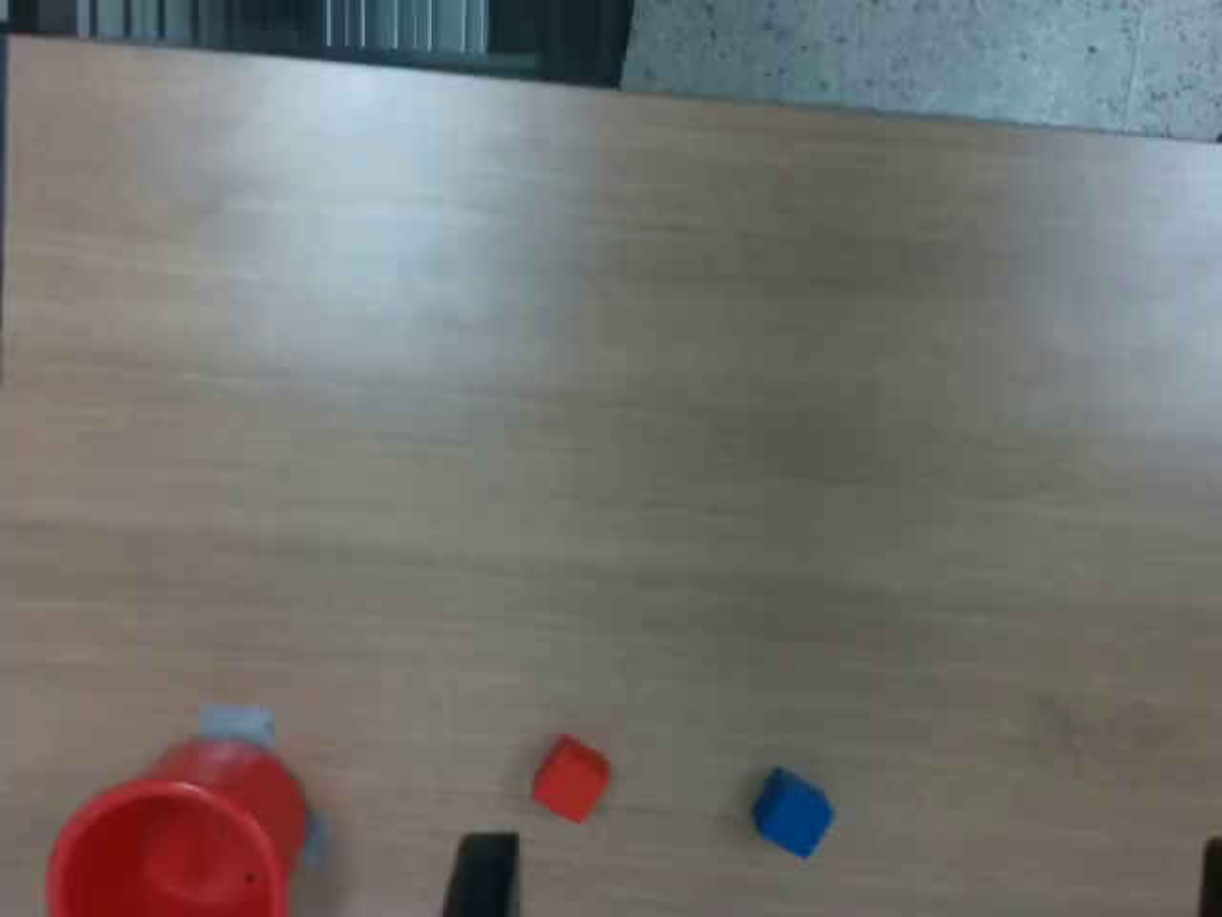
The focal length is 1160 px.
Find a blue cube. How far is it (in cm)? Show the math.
Position in the image: (791, 812)
Edge pixels: (760, 795), (823, 831)
Size in the image = √((823 - 760)² + (831 - 795)²) = 73 px
Actual size ≈ 3.2 cm
Distance = focal length · actual size / size in the image = 1160 · 3.2 / 73 = 50.8 cm
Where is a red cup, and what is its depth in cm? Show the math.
Position in the image: (197, 839)
Edge pixels: (65, 828), (308, 828)
Size in the image = 308 - 65 = 243 px
Actual size ≈ 10.3 cm
Distance = focal length · actual size / size in the image = 1160 · 10.3 / 243 = 49.2 cm
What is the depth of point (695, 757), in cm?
54.7
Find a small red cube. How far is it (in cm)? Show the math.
Position in the image: (569, 782)
Edge pixels: (553, 811), (588, 747)
Size in the image = √((588 - 553)² + (811 - 747)²) = 73 px
Actual size ≈ 3.2 cm
Distance = focal length · actual size / size in the image = 1160 · 3.2 / 73 = 50.8 cm
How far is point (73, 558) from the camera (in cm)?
52.9
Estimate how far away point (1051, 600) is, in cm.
54.3
